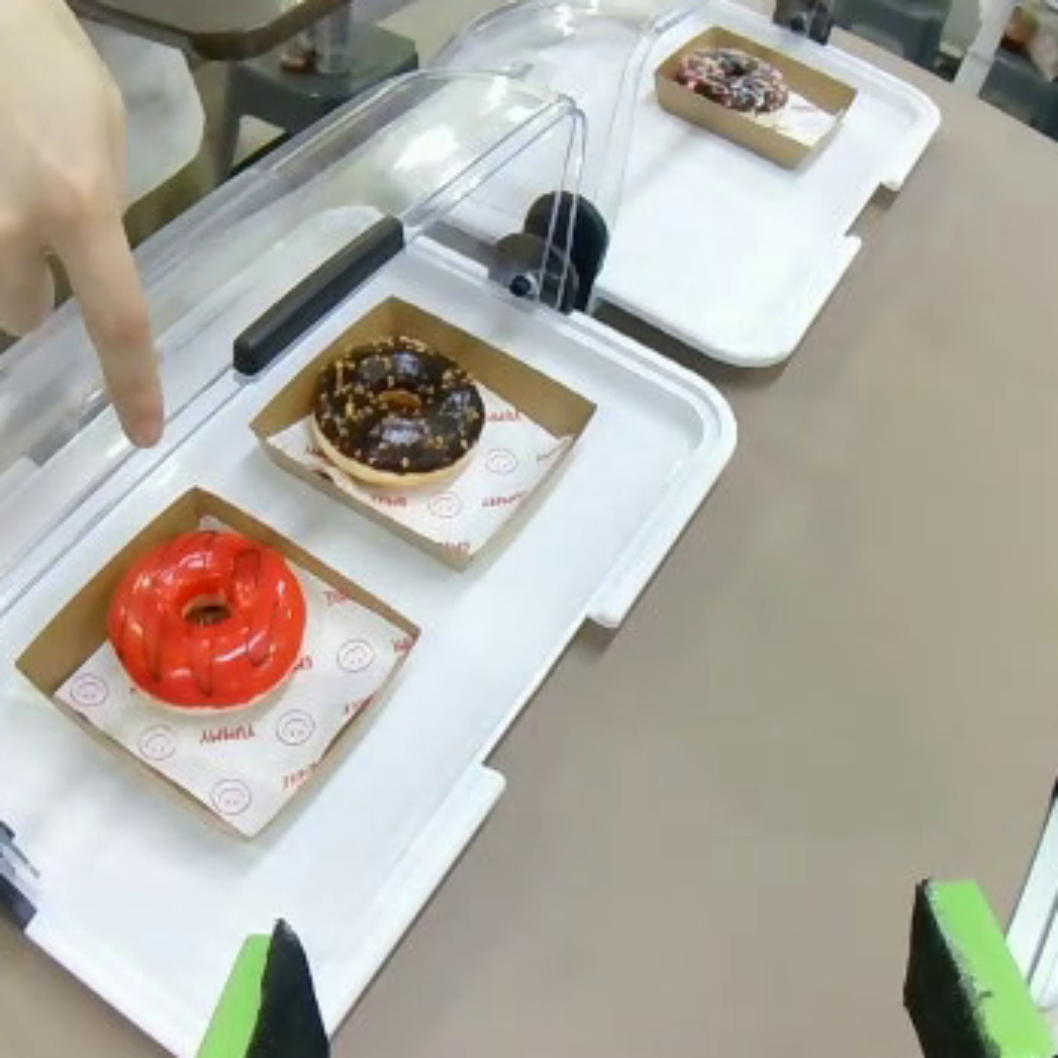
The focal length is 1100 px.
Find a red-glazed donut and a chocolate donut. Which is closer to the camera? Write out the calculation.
Red-glazed donut: pixel (207, 610), depth ≈ 49.8 cm
Chocolate donut: pixel (398, 413), depth ≈ 57.4 cm
Depths: 49.8 < 57.4
Closer: red-glazed donut
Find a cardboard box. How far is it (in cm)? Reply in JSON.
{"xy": [823, 92], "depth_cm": 84.8}
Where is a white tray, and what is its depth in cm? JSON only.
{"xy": [147, 895], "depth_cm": 45.0}
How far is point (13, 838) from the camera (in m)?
0.42
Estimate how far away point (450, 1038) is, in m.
0.44
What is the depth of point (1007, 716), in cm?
57.0
